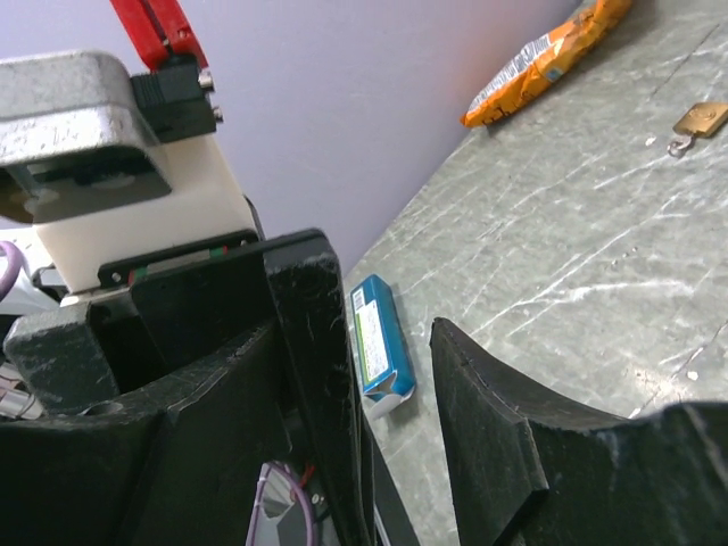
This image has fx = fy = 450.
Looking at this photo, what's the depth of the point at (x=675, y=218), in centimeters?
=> Estimated at 38.6 cm.
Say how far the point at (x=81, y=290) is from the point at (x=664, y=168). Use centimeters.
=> They're about 47.9 cm apart.
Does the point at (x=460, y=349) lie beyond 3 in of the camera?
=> yes
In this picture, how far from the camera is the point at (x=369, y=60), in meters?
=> 0.688 m or so.
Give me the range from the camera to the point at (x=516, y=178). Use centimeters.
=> The camera is 58.2 cm from the point at (x=516, y=178).
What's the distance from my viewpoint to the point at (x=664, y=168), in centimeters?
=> Its depth is about 42.3 cm.
